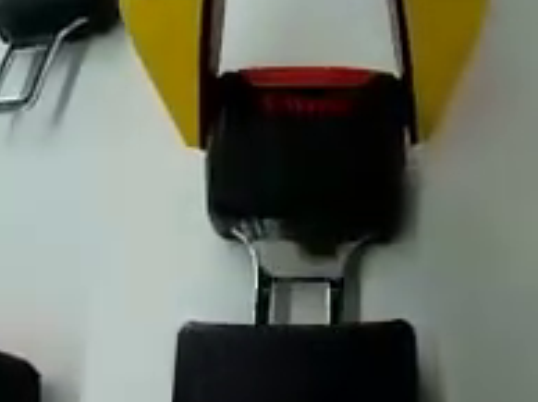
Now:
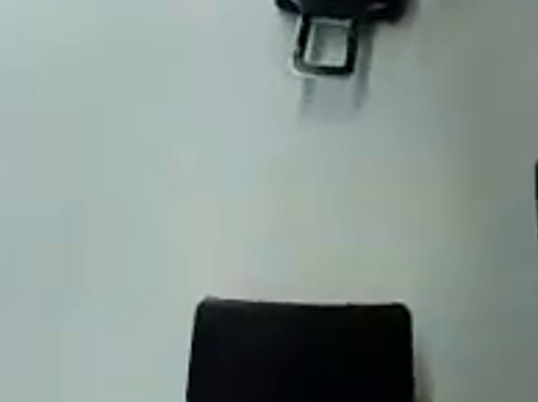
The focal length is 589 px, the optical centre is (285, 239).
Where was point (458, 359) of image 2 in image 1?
[108, 370]
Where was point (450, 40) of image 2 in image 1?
hidden
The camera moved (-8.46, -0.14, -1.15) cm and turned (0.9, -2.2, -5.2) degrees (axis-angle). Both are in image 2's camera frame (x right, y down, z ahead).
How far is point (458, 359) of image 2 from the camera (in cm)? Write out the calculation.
In image 1: (108, 370)
Lens distortion: too large to triangulate
Depth: about 14.6 cm
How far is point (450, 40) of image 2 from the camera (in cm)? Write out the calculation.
In image 1: hidden, so can't triangulate
Depth: about 19.7 cm
